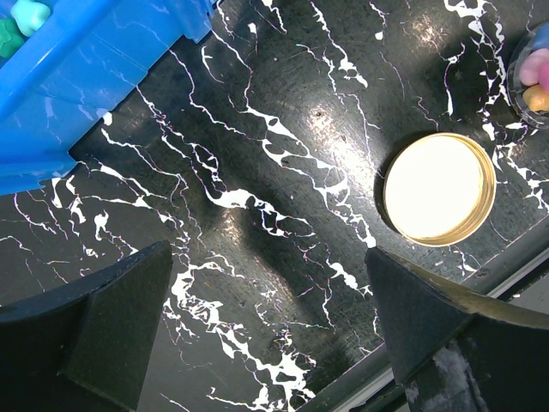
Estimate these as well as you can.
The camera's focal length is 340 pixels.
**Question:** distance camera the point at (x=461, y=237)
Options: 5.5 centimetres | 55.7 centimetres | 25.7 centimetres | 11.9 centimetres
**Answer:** 25.7 centimetres

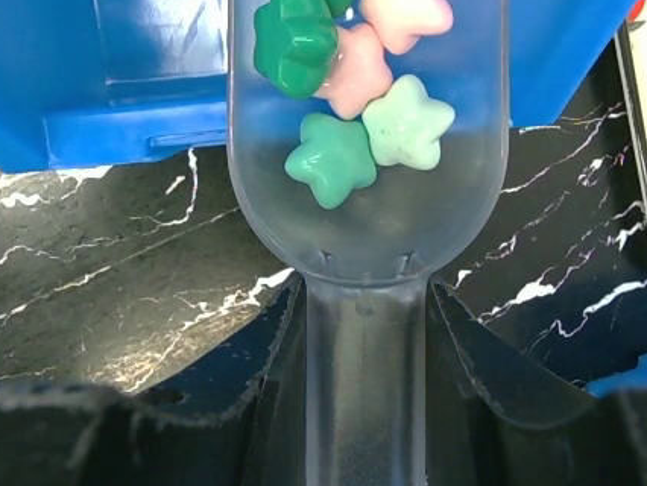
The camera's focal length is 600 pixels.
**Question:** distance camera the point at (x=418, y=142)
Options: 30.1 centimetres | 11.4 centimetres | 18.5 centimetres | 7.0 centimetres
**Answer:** 11.4 centimetres

